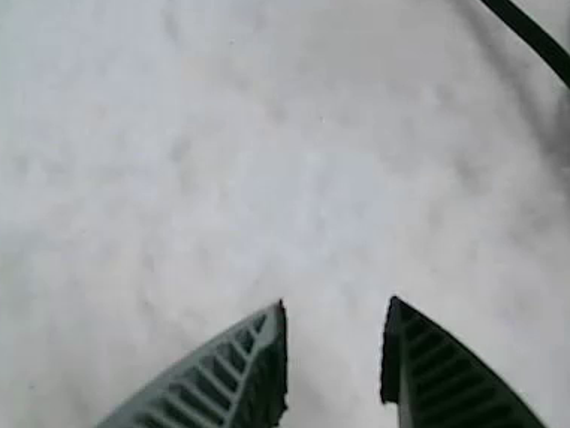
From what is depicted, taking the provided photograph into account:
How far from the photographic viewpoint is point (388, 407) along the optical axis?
0.472ft

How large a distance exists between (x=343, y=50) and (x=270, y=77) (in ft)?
0.066

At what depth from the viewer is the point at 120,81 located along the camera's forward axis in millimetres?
189

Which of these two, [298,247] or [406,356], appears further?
[298,247]

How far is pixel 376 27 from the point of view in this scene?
17.0 cm

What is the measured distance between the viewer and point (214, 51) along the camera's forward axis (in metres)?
0.182

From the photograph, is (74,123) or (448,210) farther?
(74,123)

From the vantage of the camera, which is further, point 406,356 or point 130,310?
point 130,310

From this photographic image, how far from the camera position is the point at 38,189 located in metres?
0.187

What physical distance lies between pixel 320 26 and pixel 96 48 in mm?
66

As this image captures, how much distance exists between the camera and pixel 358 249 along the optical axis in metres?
0.156

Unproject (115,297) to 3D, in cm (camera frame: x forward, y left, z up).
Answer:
(17.1, 4.2, -2.0)

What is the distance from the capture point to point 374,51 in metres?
0.168

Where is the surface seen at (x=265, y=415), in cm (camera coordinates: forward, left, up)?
(10.9, 0.3, -3.2)

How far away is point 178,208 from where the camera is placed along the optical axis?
173 mm

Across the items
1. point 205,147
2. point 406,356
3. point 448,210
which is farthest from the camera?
point 205,147

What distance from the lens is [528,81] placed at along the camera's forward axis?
155 mm

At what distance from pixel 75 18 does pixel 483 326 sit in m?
0.143

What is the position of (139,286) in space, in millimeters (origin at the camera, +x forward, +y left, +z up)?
(170, 36, -18)

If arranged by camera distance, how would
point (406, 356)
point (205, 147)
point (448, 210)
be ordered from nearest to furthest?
point (406, 356), point (448, 210), point (205, 147)

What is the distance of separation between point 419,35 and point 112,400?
0.115 metres

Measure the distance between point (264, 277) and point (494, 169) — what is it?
0.192ft
